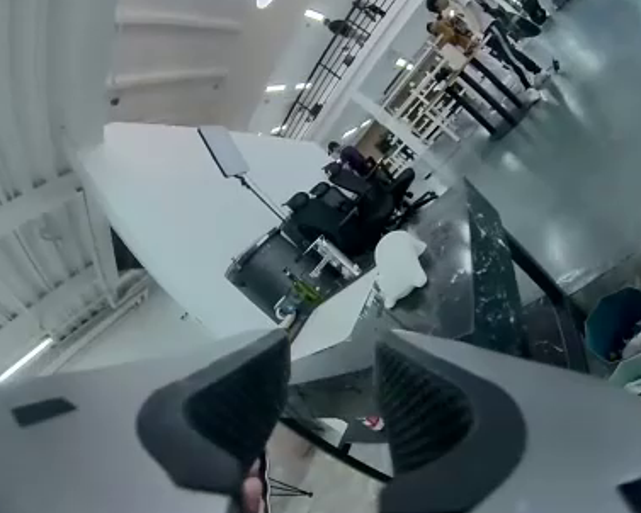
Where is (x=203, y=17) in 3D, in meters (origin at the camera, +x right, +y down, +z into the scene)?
(-2.702, -5.122, 3.841)

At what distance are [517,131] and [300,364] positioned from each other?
8.868 feet

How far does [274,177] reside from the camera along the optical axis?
3.339 metres

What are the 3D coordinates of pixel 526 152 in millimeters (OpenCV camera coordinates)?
(1658, -765, 1590)

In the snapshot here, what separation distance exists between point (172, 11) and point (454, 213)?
645.8 cm

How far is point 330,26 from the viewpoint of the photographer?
14.432 ft

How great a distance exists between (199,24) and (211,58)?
1016 mm

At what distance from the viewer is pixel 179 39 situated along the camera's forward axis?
156.87 inches

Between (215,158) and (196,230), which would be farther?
(196,230)

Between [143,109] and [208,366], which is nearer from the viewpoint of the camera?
[208,366]

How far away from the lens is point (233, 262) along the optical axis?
1991 millimetres

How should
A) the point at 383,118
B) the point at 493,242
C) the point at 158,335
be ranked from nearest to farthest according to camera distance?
the point at 493,242, the point at 158,335, the point at 383,118

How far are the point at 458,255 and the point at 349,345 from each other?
0.893 feet

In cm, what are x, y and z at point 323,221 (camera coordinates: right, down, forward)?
(3.1, -31.8, 233.8)

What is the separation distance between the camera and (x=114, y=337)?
3.730 metres

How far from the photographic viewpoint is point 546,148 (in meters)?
1.362

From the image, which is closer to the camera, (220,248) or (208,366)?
(208,366)

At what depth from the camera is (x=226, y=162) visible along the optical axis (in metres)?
1.645

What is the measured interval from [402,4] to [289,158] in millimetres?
4066

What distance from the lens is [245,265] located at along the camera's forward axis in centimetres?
199.7

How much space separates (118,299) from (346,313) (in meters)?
4.703

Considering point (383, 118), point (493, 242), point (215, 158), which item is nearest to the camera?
point (493, 242)

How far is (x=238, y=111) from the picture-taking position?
612.0cm
